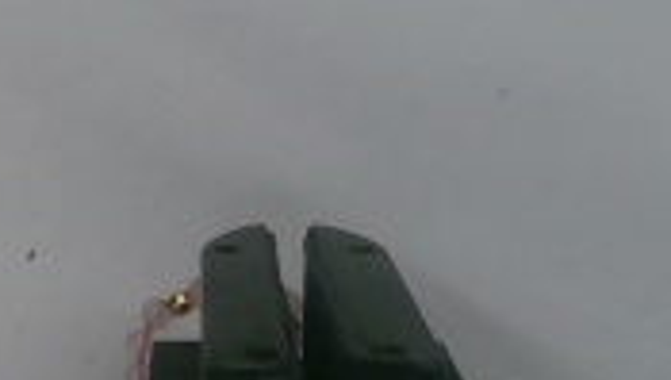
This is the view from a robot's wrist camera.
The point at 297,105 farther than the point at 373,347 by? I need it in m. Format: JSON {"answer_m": 0.073}
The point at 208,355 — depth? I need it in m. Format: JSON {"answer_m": 0.075}
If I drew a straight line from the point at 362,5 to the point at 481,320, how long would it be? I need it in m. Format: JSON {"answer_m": 0.060}
